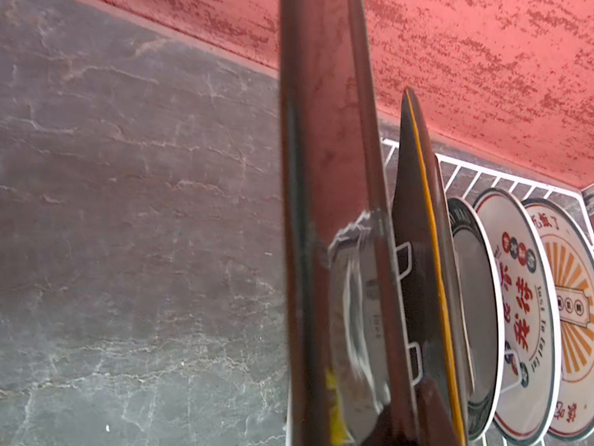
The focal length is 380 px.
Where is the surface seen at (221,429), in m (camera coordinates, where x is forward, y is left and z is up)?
(0.320, 0.051, -0.142)

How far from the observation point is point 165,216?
37.2 centimetres

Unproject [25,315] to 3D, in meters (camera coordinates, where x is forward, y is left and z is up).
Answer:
(0.319, 0.179, -0.056)

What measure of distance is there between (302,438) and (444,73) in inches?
19.00

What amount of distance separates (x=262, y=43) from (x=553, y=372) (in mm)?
438

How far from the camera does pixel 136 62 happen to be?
16.83 inches

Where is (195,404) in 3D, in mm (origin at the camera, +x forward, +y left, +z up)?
(323, 70, -124)

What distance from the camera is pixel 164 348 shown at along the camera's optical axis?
33.2 centimetres

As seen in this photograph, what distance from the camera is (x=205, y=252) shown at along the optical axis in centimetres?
36.9

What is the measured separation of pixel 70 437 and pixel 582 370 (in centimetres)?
37.6

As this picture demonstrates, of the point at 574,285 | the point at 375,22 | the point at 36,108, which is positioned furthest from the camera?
the point at 375,22

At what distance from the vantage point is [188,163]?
0.40 metres

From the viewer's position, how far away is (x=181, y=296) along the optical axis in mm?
349

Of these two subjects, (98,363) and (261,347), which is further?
(261,347)

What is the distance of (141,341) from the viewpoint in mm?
330

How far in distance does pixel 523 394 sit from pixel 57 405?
334 mm

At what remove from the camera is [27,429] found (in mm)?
296

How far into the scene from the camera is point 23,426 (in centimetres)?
29.6

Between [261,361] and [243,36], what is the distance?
0.34 meters

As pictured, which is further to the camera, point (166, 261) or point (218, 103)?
point (218, 103)

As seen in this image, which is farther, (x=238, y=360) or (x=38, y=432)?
(x=238, y=360)

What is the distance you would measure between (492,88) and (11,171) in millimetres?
503

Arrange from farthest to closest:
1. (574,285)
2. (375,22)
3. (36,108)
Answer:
(375,22) > (36,108) > (574,285)
